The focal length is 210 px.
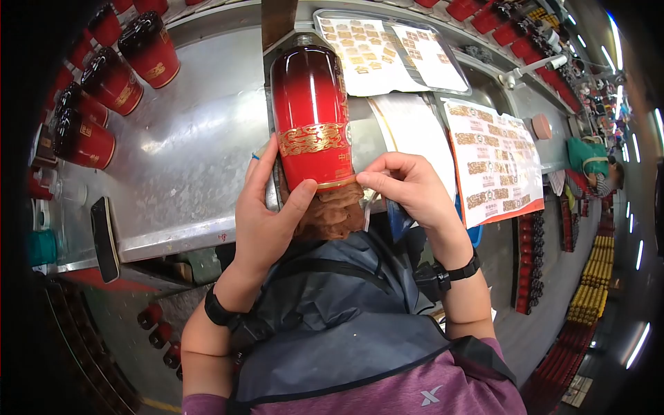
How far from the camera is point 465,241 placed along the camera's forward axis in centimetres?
24.1

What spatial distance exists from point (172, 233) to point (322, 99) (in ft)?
0.944

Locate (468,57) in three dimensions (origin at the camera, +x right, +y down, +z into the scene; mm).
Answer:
(378, -482, 464)

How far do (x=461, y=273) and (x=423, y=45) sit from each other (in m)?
0.510

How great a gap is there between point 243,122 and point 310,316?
1.022ft

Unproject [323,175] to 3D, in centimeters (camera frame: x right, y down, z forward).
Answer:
(-2.6, -3.4, 21.0)

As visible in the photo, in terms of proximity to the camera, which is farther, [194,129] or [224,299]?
[194,129]

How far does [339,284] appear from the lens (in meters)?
0.319

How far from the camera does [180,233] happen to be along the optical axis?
0.245 metres

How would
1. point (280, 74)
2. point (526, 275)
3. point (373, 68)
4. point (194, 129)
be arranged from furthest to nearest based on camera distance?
point (526, 275)
point (373, 68)
point (194, 129)
point (280, 74)

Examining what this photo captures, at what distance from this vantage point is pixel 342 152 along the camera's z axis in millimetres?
213

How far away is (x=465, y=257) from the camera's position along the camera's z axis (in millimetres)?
249

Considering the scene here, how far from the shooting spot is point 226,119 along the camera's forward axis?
0.275 meters

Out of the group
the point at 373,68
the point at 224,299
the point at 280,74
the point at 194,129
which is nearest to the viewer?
the point at 280,74

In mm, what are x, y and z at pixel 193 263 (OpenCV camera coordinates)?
(-720, 246, 772)

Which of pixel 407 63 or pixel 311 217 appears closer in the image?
pixel 311 217

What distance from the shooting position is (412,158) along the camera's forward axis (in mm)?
238

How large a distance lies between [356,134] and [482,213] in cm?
31.8

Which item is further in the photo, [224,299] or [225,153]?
[225,153]

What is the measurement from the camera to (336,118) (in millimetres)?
211

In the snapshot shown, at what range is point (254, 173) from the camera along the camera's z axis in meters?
0.206

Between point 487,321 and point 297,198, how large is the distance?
0.365 metres

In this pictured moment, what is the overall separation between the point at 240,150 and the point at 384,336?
1.036ft
